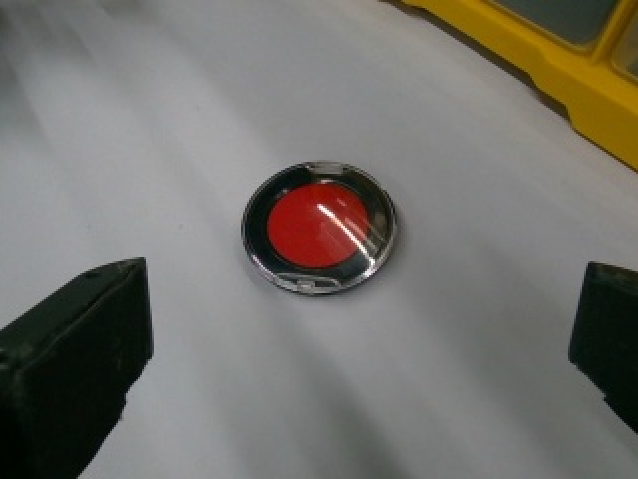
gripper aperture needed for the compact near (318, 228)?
6.2 cm

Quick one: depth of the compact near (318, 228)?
17.5 cm

